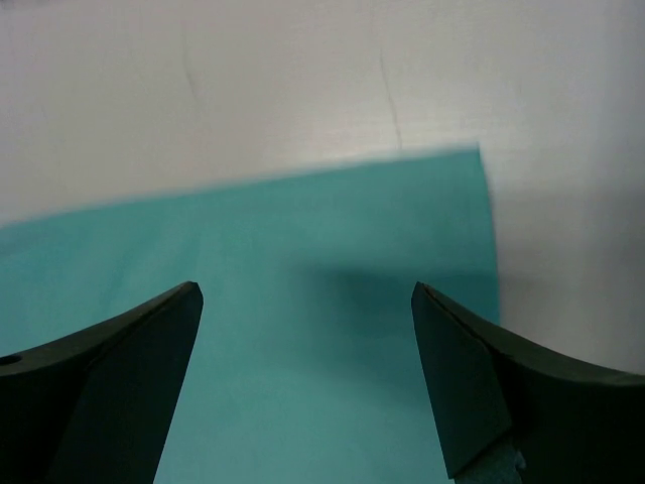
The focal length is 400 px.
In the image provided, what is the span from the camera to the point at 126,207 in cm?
27.6

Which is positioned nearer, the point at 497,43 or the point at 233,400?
the point at 497,43

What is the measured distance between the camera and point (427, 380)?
13.0 centimetres

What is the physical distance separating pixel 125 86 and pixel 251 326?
7.12 inches

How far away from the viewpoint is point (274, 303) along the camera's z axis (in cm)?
25.1

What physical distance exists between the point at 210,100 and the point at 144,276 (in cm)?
13.1

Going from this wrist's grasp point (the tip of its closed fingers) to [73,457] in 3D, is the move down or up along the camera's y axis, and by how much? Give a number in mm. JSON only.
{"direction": "down", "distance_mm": 23}

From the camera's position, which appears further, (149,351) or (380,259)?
(380,259)

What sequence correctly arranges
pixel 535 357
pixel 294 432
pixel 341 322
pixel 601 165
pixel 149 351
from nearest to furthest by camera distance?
pixel 535 357 → pixel 149 351 → pixel 601 165 → pixel 341 322 → pixel 294 432

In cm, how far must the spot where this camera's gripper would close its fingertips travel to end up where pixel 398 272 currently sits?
9.0

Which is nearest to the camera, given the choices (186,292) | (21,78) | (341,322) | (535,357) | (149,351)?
(535,357)

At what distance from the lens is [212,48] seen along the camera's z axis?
23.9 cm

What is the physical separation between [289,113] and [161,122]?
9.1 cm

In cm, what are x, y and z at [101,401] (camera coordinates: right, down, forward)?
(-4.7, 3.2, 8.2)

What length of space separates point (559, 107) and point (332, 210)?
0.413 feet

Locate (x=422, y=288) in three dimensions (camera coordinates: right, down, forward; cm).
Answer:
(3.5, 1.4, 14.0)

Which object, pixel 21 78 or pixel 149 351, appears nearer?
pixel 149 351

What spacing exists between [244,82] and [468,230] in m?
0.156

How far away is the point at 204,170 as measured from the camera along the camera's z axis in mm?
253

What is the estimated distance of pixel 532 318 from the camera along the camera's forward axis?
0.207 metres

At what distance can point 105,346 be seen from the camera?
0.278 ft

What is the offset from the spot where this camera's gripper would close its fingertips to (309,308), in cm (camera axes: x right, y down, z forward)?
(-0.2, 2.0, 9.5)

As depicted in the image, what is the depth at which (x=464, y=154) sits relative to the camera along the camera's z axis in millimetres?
205

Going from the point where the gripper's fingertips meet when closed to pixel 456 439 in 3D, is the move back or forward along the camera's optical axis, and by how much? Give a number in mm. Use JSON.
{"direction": "back", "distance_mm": 47}

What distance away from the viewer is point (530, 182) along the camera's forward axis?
19.8cm

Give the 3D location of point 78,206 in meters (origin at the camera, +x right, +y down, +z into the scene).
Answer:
(-0.181, -0.031, 0.289)

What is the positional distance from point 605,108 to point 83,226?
33.2 centimetres
